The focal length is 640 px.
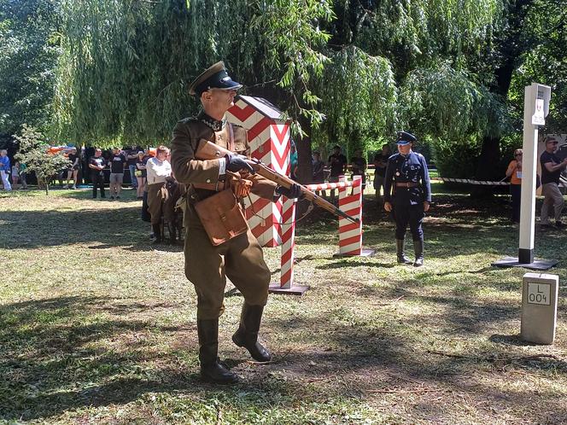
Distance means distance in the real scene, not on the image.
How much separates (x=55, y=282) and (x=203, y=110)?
493 cm

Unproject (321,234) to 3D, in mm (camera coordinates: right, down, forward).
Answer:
(796, 456, 13430)

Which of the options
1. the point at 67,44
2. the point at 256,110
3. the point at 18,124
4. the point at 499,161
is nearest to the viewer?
the point at 256,110

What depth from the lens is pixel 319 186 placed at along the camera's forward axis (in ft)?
27.4

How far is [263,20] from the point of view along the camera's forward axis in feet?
25.0

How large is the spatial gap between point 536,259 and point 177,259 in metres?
5.73

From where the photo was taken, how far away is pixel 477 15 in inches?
567

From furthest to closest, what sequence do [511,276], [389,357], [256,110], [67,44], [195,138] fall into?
[67,44]
[256,110]
[511,276]
[389,357]
[195,138]

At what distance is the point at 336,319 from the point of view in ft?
21.6

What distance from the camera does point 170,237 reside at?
12430 mm

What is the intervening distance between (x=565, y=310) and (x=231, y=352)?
3781mm

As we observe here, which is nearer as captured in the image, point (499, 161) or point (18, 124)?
point (499, 161)

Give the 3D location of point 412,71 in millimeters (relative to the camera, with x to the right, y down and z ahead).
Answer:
(2874, -3160, 14344)

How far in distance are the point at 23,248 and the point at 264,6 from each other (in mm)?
6893

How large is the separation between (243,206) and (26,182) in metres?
28.0

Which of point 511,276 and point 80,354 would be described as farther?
point 511,276

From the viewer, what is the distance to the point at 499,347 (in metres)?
5.64

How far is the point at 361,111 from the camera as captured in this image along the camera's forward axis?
12969 millimetres

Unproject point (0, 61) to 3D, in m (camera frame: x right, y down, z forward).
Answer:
(-12.70, -6.76, 28.78)

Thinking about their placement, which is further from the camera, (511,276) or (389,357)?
(511,276)

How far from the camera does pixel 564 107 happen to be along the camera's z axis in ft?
50.1

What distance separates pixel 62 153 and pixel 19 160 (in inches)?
69.8

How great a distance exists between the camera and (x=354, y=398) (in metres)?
4.46
